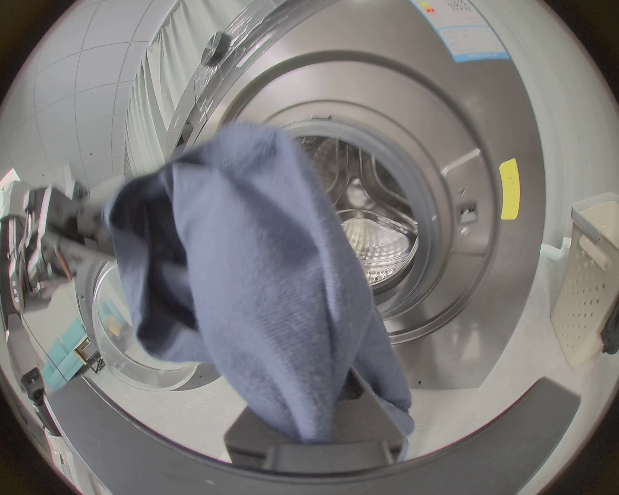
depth reading for pixel (301, 121) = 0.159 m
depth reading for pixel (434, 212) = 0.141 m
depth reading for pixel (372, 110) = 0.127 m
depth reading for pixel (397, 172) = 0.142 m
depth reading for pixel (464, 213) = 0.128 m
